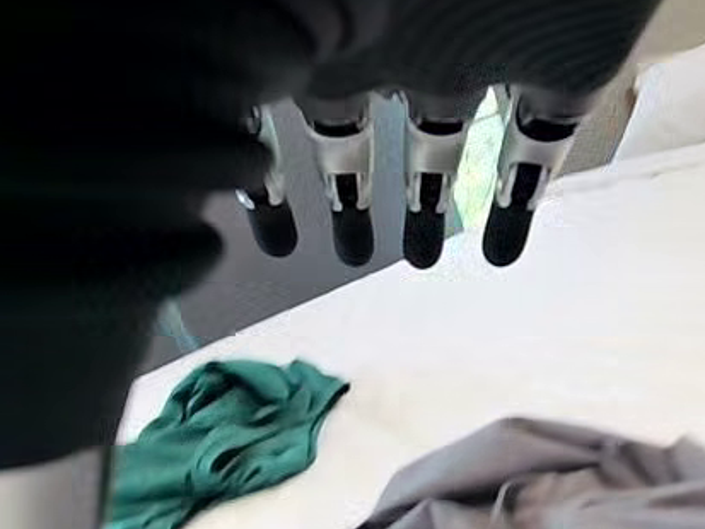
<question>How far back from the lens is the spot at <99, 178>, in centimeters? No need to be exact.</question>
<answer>6 cm.</answer>
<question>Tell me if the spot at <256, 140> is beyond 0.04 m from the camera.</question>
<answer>Yes.</answer>
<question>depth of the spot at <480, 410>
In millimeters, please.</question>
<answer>402 mm.</answer>
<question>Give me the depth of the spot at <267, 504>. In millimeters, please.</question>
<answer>382 mm.</answer>
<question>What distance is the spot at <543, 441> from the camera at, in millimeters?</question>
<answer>258 mm.</answer>
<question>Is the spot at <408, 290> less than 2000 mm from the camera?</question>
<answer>Yes.</answer>
